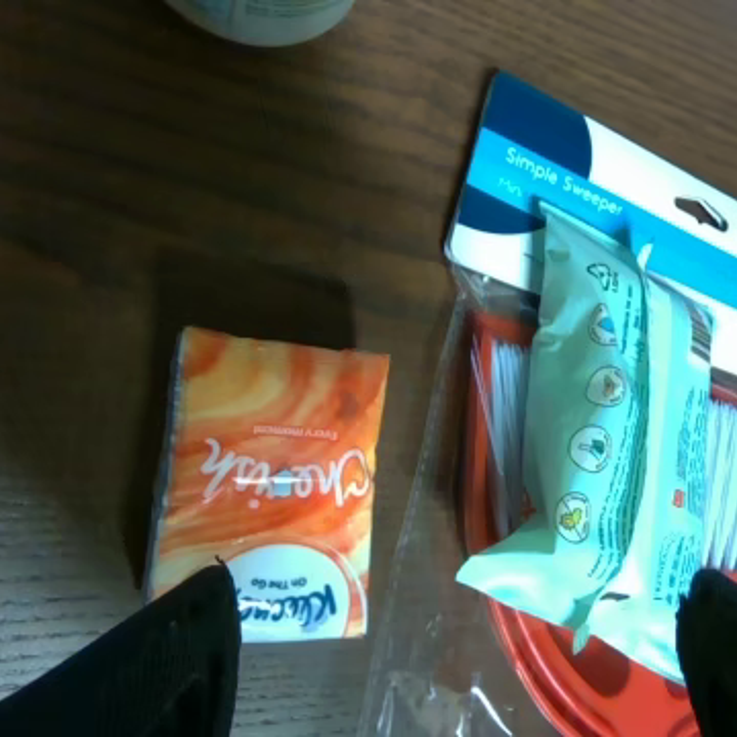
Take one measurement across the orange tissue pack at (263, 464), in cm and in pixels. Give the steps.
Actual span ≈ 7.2 cm
Edge pixels: (250, 643), (273, 341)
Span in the image = √((273 − 250)² + (643 − 341)²) = 303 px
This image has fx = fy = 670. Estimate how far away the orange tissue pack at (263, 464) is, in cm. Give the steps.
Depth = focal length × actual span ÷ span in the image = 670 × 7.2 ÷ 303 = 15.9 cm
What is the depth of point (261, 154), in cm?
19.3
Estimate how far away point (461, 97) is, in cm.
22.1
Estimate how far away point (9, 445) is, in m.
0.162
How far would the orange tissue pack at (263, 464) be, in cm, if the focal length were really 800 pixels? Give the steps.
Depth = focal length × actual span ÷ span in the image = 800 × 7.2 ÷ 303 = 19.0 cm
